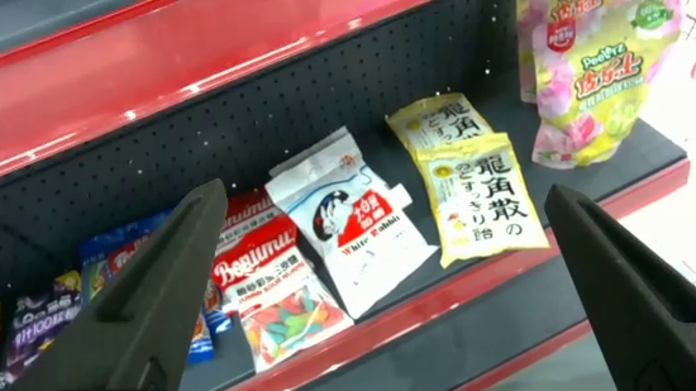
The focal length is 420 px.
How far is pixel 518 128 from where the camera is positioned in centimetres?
63.4

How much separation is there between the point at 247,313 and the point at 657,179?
1.877 feet

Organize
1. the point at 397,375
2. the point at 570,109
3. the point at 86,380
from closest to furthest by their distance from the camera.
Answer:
1. the point at 86,380
2. the point at 570,109
3. the point at 397,375

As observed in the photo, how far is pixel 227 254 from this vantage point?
546 millimetres

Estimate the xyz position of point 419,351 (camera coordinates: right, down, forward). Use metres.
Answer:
(0.148, 0.323, 0.848)

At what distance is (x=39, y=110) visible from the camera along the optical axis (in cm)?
17.0

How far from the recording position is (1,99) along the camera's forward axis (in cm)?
16.5

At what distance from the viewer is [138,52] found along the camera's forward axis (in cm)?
17.1

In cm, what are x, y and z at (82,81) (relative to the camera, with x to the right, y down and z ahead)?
(-10.5, -4.5, 17.0)

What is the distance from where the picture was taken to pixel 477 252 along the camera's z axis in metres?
0.50

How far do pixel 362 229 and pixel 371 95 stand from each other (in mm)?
224

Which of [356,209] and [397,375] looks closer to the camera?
[356,209]

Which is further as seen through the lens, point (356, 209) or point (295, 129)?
point (295, 129)

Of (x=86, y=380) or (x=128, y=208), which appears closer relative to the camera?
(x=86, y=380)

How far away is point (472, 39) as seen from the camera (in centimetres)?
64.7

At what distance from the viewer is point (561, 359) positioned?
87.7 cm

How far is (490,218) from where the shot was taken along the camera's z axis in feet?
1.73

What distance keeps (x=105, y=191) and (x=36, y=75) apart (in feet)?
1.51

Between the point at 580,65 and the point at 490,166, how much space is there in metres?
0.16

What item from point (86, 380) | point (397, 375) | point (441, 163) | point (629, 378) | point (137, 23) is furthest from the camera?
point (397, 375)

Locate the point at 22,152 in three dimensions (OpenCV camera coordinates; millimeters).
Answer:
(-133, -17, 174)

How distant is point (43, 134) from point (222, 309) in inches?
15.72

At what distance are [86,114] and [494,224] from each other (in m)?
0.46
